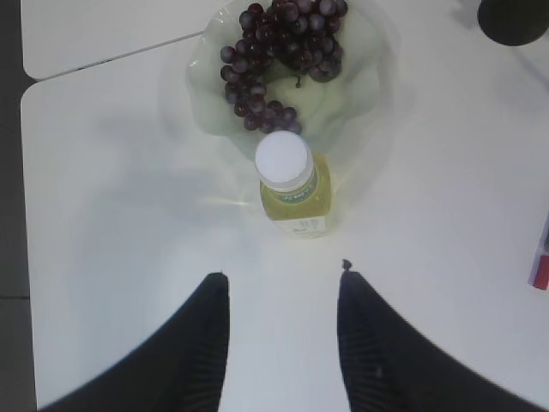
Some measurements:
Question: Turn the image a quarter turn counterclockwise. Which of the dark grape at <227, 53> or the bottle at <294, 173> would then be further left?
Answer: the dark grape

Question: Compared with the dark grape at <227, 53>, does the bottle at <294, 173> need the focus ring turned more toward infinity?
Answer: no

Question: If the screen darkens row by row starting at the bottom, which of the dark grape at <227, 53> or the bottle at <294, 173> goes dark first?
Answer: the bottle

